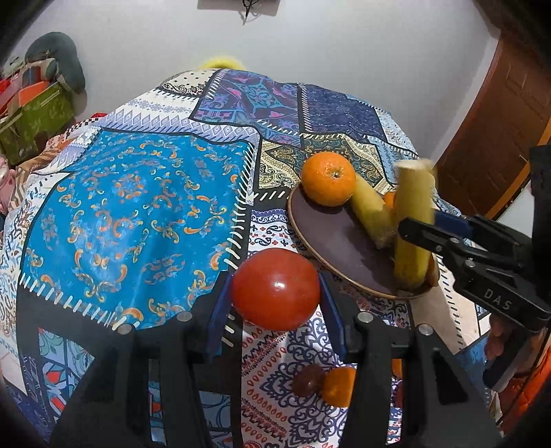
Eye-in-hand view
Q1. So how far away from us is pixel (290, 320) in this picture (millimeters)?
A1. 96 millimeters

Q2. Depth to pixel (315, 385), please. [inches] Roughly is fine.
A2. 4 inches

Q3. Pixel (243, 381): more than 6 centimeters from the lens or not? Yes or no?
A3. yes

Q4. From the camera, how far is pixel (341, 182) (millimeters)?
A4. 219 millimeters

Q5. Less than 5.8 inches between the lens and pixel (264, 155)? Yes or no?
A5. no

